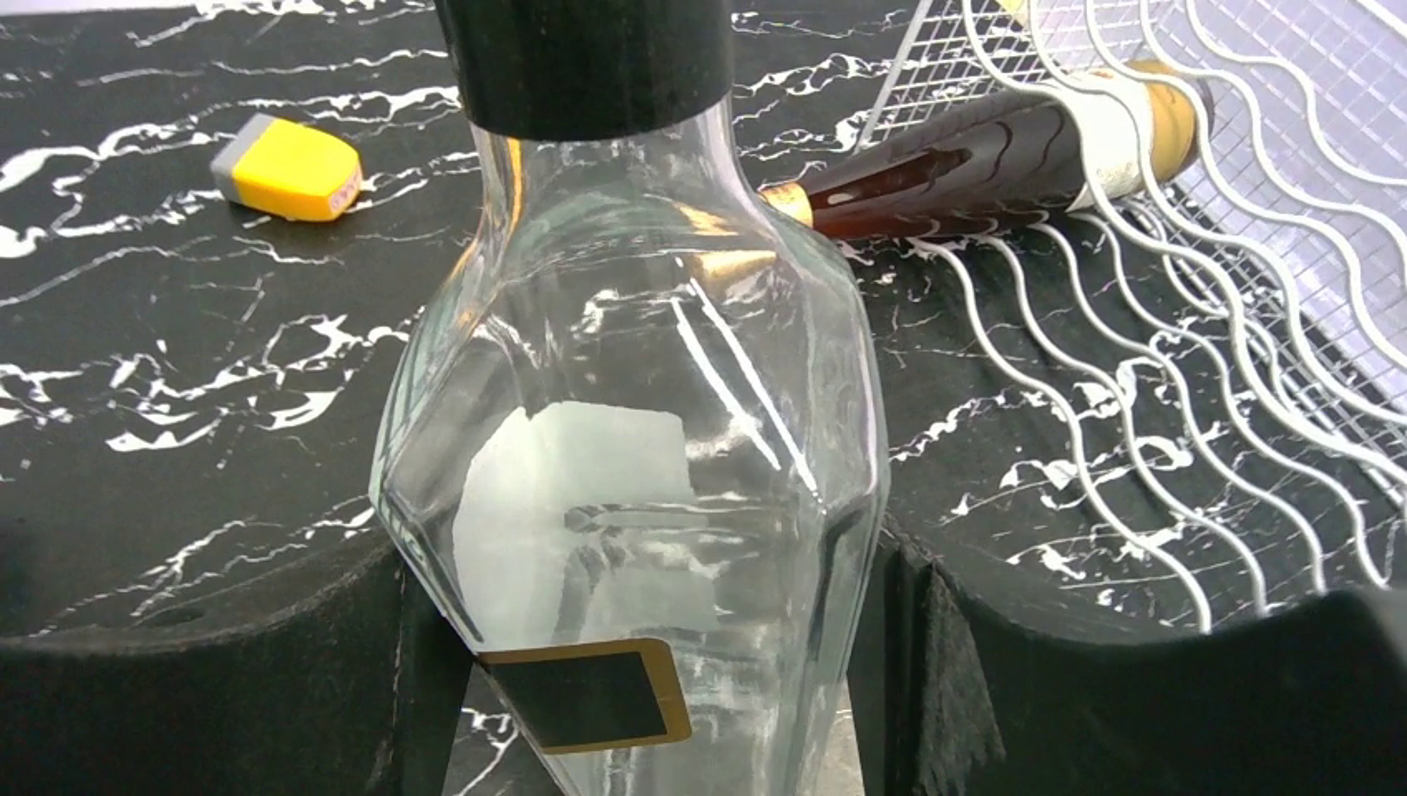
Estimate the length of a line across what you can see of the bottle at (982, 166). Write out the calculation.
True size ≈ 6.9 cm
Edge pixels: (965, 104), (1001, 230)
Size in the image = √((1001 − 965)² + (230 − 104)²) = 131 px
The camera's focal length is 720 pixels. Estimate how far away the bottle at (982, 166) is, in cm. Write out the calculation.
Distance = focal length × true size ÷ size in the image = 720 × 6.9 ÷ 131 = 37.9 cm
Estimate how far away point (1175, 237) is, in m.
0.45
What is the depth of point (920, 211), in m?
0.36
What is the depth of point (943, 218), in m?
0.37
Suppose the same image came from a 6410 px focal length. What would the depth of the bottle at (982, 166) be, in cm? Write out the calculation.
Distance = focal length × true size ÷ size in the image = 6410 × 6.9 ÷ 131 = 337.6 cm
